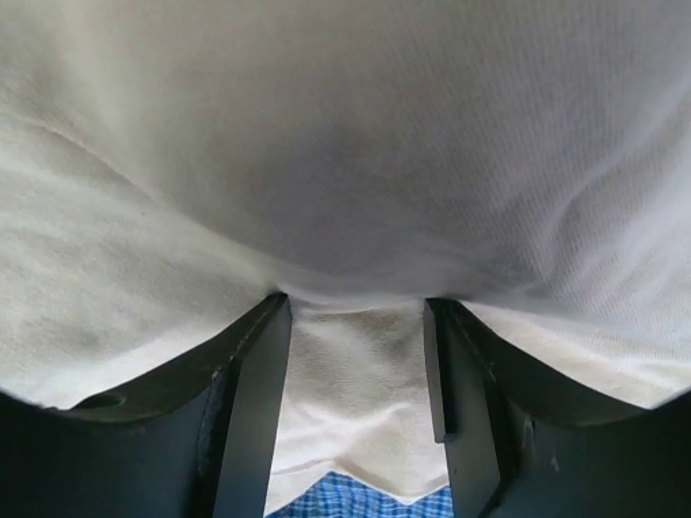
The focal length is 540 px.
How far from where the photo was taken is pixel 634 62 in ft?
0.35

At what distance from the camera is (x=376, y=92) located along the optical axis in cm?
11.3

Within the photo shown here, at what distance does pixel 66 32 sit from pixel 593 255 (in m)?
0.13

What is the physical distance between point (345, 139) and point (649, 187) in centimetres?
7.4

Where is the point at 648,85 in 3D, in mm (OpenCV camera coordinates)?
(65, -37, 111)

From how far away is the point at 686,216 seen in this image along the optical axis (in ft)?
0.43

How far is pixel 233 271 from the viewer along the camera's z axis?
14.2 cm

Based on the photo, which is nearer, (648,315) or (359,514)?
(648,315)

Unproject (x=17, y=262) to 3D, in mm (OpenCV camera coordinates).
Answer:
(-78, 1, 128)

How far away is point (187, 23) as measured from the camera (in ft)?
0.35

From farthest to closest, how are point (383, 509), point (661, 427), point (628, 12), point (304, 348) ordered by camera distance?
point (383, 509) → point (304, 348) → point (628, 12) → point (661, 427)

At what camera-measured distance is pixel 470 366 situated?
0.09m

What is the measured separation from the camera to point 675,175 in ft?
0.41

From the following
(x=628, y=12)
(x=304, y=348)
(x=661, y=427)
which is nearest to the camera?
(x=661, y=427)

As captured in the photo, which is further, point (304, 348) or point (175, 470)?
point (304, 348)

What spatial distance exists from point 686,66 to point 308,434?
0.14 m

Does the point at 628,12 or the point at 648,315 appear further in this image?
the point at 648,315

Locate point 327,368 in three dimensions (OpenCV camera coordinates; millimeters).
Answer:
(-5, 32, 160)

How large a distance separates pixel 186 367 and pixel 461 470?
55 mm

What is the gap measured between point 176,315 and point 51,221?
3.8cm

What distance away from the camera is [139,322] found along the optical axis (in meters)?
0.14

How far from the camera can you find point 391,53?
0.356ft

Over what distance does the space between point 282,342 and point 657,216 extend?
100mm
